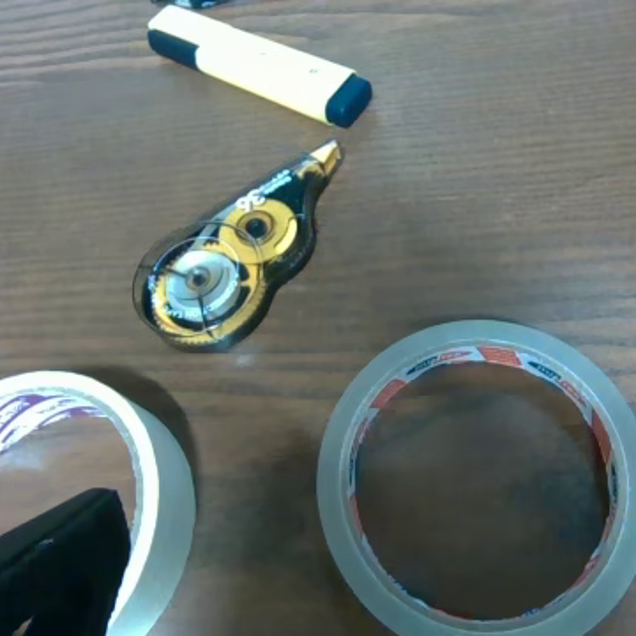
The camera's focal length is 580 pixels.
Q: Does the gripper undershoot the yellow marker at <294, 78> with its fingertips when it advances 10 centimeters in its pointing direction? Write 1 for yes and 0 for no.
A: 1
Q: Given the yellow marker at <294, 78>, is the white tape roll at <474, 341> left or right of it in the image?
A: right
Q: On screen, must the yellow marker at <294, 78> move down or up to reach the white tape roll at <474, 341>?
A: down
